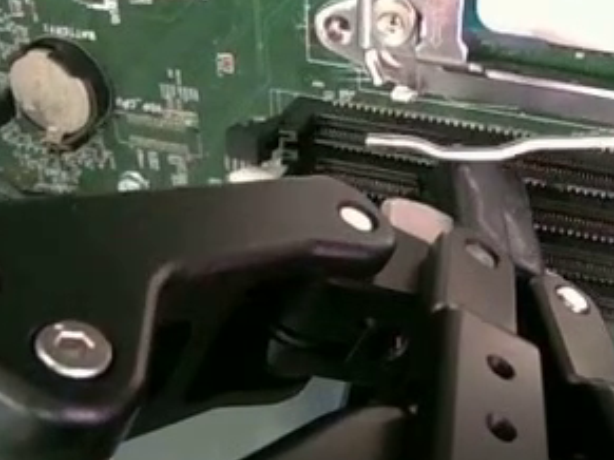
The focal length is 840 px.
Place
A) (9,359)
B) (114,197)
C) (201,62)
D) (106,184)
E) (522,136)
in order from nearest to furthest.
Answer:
(9,359), (114,197), (522,136), (201,62), (106,184)

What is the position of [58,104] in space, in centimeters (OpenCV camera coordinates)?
(-5.5, -2.8, 19.4)

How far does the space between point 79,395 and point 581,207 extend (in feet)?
0.382

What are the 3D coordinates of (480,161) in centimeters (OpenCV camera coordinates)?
(3.2, -1.3, 15.2)

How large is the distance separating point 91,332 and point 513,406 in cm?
4.3

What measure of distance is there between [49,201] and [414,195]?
0.304 ft

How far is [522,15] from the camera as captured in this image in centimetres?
14.0

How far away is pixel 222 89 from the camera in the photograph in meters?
0.183

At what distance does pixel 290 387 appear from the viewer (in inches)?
4.51

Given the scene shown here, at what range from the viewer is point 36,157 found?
0.706 feet

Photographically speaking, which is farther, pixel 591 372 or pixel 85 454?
pixel 591 372

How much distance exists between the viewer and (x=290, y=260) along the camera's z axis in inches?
4.07

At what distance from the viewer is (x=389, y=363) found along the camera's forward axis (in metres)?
0.116

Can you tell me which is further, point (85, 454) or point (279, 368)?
point (279, 368)

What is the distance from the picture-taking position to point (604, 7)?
0.134 metres

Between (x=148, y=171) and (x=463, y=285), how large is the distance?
0.113 m

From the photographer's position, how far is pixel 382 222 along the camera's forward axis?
0.118 metres

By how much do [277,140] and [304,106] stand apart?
11 millimetres

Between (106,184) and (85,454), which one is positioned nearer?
(85,454)

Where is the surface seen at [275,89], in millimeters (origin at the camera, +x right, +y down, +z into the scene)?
(-6, -29, 177)

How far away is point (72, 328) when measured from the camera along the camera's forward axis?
0.256 feet

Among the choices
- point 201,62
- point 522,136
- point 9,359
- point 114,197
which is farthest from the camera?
point 201,62
